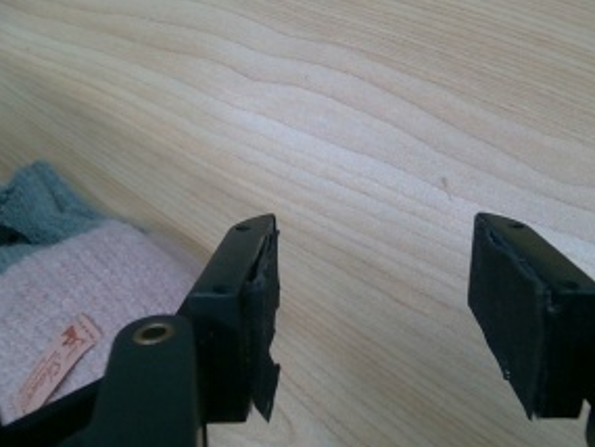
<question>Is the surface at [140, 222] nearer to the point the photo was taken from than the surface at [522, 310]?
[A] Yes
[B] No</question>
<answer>[B] No</answer>
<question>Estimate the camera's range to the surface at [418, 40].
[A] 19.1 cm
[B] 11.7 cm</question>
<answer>[A] 19.1 cm</answer>
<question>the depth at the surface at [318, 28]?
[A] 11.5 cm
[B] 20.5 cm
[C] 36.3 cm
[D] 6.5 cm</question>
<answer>[B] 20.5 cm</answer>
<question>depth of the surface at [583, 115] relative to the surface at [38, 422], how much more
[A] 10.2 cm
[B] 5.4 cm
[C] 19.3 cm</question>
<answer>[A] 10.2 cm</answer>
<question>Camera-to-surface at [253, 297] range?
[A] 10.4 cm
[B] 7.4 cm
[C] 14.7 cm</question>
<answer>[B] 7.4 cm</answer>
